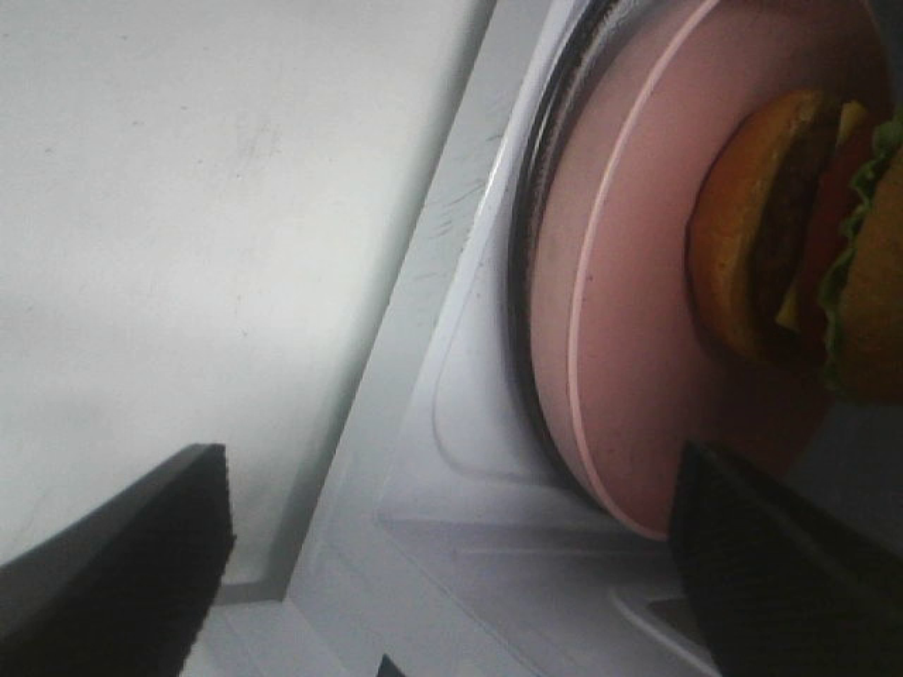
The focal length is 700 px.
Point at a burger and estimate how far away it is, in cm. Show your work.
Location: (795, 253)
Edge pixels: (795, 90), (795, 368)
Apparent size = 368 - 90 = 278 px
True size: about 10.0 cm
Depth = focal length * true size / apparent size = 700 * 10.0 / 278 = 25.2 cm
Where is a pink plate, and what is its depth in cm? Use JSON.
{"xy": [635, 381], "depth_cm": 26.3}
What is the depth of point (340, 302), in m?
0.244
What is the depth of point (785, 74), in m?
0.266
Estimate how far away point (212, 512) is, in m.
0.110
